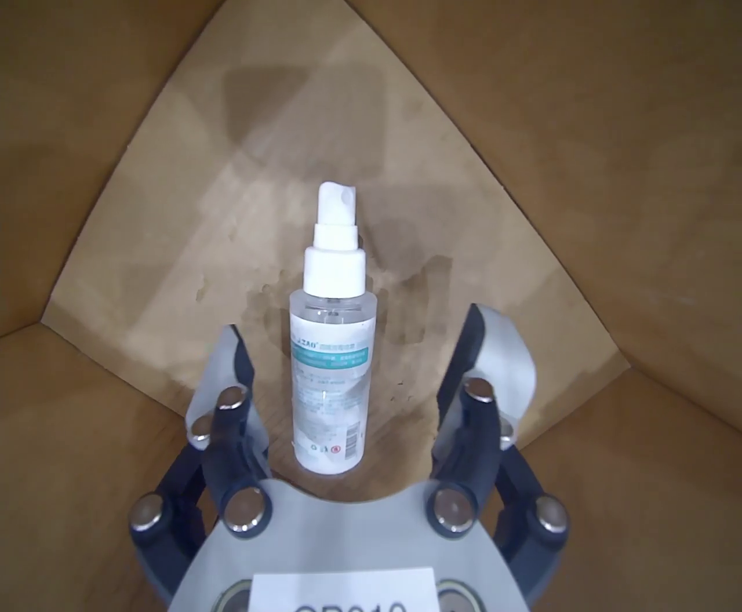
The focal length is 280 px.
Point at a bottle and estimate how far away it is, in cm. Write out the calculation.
Position in the image: (333, 313)
Edges: (290, 328), (374, 328)
Size in the image = 374 - 290 = 84 px
Physical size ≈ 3.7 cm
Distance from the camera = focal length × physical size / size in the image = 280 × 3.7 / 84 = 12.3 cm
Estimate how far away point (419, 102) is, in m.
0.122
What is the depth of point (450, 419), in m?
0.079
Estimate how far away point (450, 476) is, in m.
0.064
